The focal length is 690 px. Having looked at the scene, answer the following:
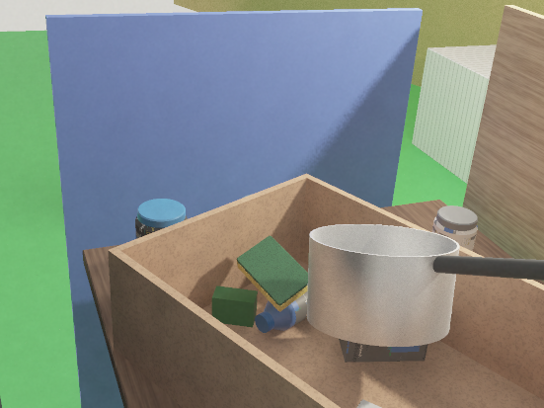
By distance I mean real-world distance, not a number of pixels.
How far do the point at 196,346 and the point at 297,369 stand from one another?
208 mm

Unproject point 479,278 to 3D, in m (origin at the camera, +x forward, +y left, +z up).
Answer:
(0.999, -0.301, -0.107)

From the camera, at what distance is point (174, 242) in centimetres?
102.5

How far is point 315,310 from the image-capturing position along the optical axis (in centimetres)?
90.6

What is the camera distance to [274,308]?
1061 mm

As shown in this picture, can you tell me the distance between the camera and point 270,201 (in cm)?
114.9

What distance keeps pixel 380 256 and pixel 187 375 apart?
0.970ft

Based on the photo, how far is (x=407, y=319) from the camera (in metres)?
0.850

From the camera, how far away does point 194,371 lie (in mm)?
885

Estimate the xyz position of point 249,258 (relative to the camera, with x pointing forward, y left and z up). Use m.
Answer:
(1.082, 0.035, -0.084)

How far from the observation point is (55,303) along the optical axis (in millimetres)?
2223

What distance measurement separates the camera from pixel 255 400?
31.63 inches

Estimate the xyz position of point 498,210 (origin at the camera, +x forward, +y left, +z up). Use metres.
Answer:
(1.473, -0.484, -0.015)

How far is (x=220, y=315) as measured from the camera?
1090 mm
